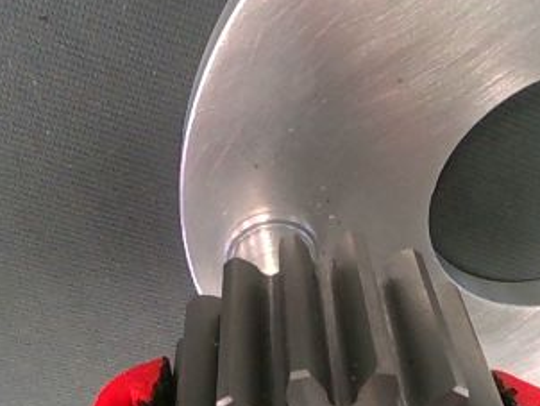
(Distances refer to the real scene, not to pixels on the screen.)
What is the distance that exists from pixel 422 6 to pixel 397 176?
0.093 feet

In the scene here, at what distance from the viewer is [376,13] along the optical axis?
102 mm

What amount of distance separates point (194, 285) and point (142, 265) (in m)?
0.011

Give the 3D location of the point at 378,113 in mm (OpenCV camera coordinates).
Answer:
(17, -14, 110)

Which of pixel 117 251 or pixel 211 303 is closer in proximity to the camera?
pixel 211 303

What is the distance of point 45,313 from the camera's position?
0.134 metres

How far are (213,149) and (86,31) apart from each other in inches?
1.04

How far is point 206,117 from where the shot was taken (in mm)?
108

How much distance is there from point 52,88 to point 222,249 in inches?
1.54

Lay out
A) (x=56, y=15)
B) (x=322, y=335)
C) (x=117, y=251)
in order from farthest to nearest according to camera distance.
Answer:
(x=117, y=251)
(x=56, y=15)
(x=322, y=335)

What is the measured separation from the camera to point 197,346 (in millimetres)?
87

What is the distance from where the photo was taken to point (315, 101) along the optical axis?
10.8 centimetres

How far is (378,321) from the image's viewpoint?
0.267 feet

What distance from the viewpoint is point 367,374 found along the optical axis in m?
0.074

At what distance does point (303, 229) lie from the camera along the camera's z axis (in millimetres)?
120

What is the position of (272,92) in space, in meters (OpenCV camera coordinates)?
(0.000, -0.017, 0.107)

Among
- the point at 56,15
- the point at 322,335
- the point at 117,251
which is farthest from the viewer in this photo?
the point at 117,251

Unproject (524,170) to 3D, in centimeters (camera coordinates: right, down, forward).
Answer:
(4.6, -0.6, 12.6)

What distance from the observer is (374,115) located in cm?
11.1

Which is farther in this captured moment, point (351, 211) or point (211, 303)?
point (351, 211)

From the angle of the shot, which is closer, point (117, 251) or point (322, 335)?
point (322, 335)

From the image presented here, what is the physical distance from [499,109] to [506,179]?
1.4 centimetres
